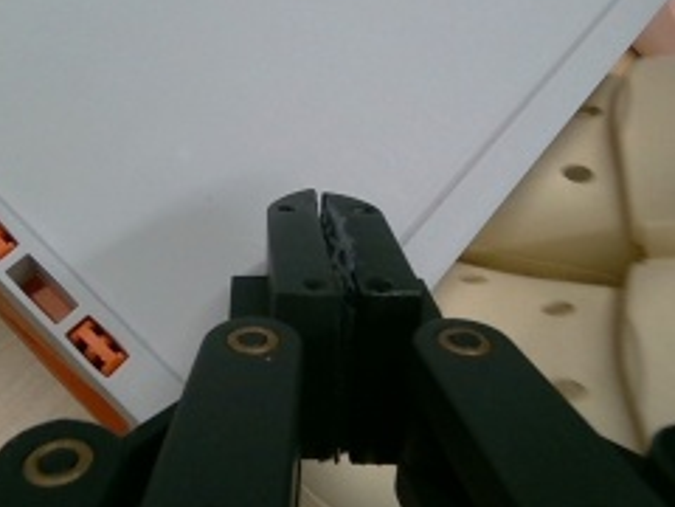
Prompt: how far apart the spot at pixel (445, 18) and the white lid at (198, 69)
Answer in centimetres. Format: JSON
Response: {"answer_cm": 6.5}

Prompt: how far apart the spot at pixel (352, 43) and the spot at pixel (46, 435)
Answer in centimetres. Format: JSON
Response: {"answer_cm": 9.5}

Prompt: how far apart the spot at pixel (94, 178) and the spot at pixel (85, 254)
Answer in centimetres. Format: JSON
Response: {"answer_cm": 1.3}

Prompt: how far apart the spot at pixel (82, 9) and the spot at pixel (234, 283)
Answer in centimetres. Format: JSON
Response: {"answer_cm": 5.9}

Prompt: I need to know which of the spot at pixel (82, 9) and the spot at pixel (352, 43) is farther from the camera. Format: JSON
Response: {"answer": "spot at pixel (352, 43)"}

